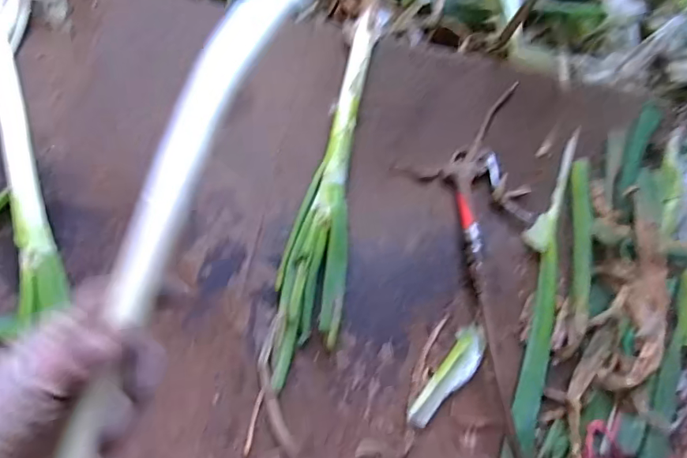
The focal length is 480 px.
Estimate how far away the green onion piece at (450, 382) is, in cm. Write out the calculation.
Edges: (482, 327), (418, 428)
True size ≈ 13.2 cm
Size in the image = √((482 − 418)² + (428 − 327)²) = 120 px
Distance = focal length × true size / size in the image = 480 × 13.2 / 120 = 52.8 cm
